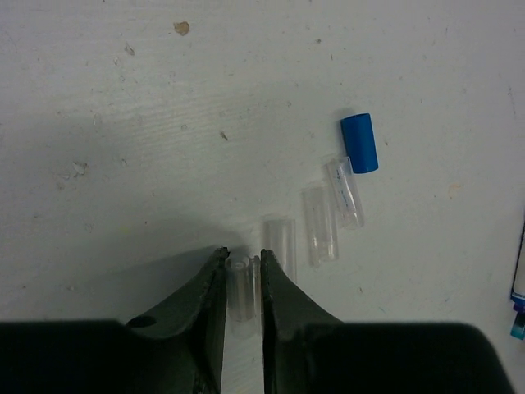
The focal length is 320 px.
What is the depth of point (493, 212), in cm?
27.0
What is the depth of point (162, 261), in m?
0.138
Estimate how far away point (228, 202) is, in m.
0.150
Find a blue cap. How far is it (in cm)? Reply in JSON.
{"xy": [356, 127], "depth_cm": 17.0}
